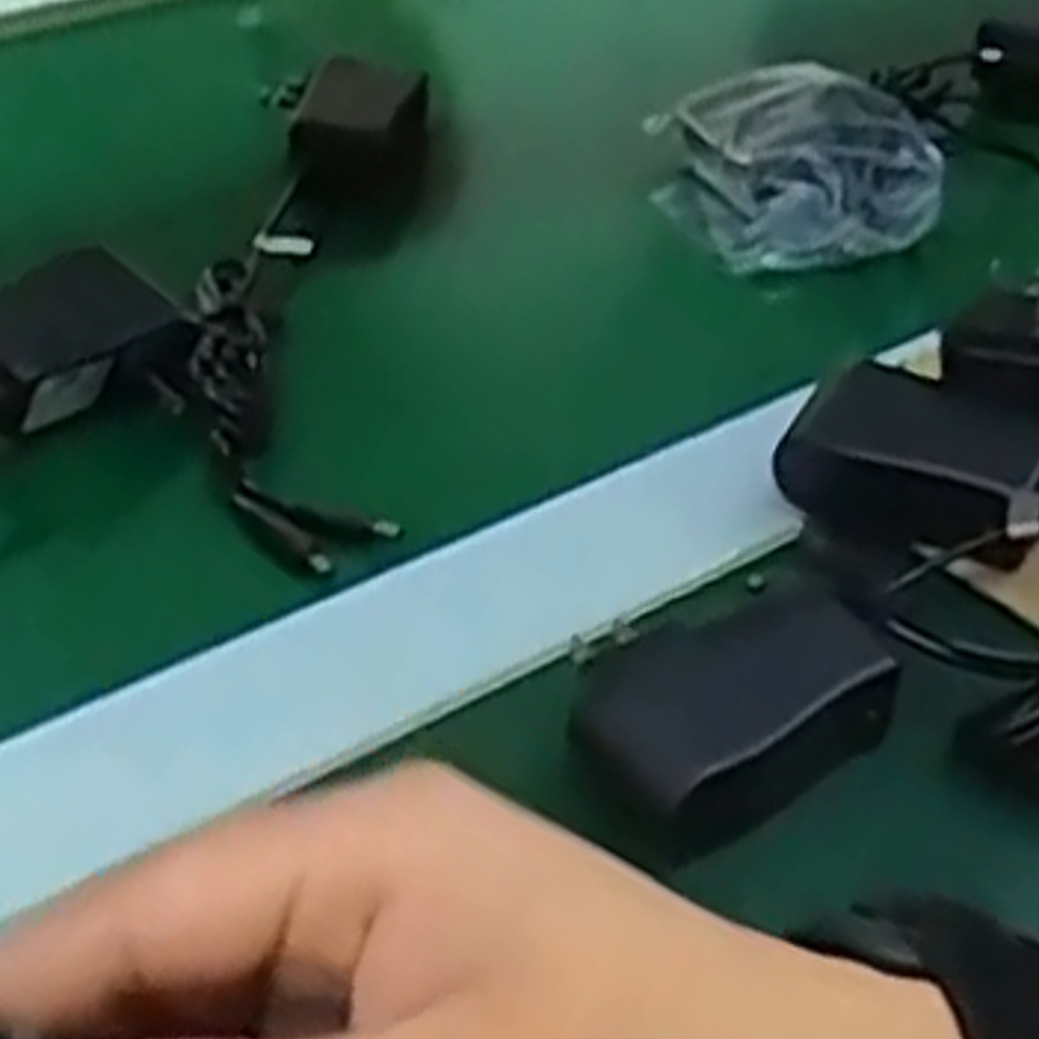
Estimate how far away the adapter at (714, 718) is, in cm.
43.2
